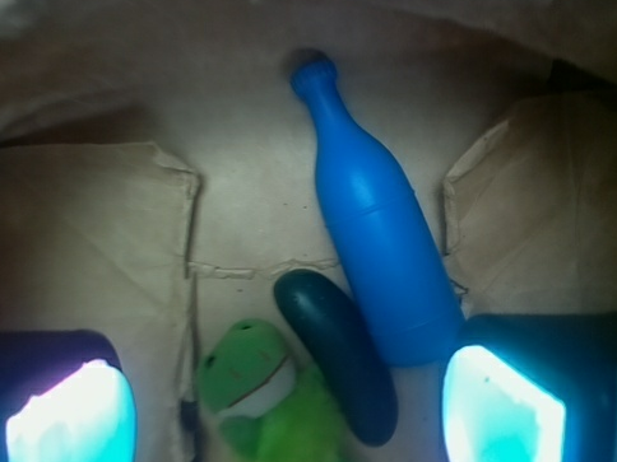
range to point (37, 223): 6.5 inches
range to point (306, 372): 6.1 inches
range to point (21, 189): 6.5 inches
